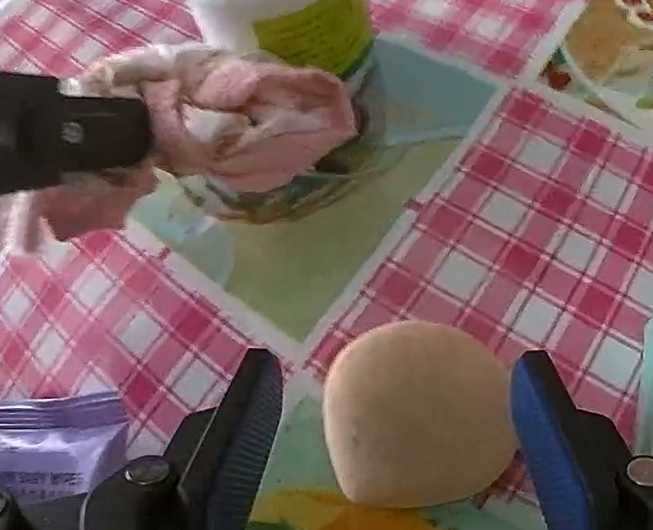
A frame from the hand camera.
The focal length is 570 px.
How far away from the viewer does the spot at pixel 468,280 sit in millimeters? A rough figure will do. 163 mm
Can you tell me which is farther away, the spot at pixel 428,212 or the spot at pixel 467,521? the spot at pixel 428,212
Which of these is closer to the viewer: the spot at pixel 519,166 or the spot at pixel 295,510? the spot at pixel 295,510
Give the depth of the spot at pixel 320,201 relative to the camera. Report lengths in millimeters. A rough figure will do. 185 mm
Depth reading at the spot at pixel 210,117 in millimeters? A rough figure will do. 147 mm
